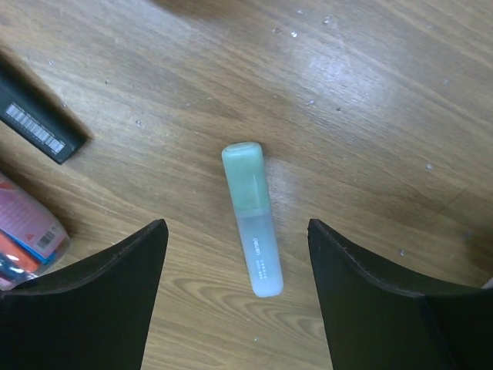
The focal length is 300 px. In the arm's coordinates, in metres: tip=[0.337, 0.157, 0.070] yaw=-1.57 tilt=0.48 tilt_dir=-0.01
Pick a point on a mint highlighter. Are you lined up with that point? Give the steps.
Mint highlighter: pixel (243, 157)
Spot straight below the gripper: (237, 195)
Error right in the image ~ 0.004 m
Error up in the image ~ 0.024 m
Image right, in the arm's axes = (cos(yaw), sin(yaw)) = (cos(-1.57), sin(-1.57)) = (0.001, -1.000)
Image up, in the arm's axes = (-sin(yaw), cos(yaw)) = (1.000, 0.001)
Move = error right * image right + error up * image up = 0.004 * (0.001, -1.000) + 0.024 * (1.000, 0.001) = (0.024, -0.004) m
Goal = tip + move = (0.337, 0.157) + (0.024, -0.004) = (0.361, 0.153) m
Distance to move = sqrt(0.024**2 + (-0.004)**2) = 0.024 m
Lined up (within 0.02 m)? 0.024 >= 0.02, so no
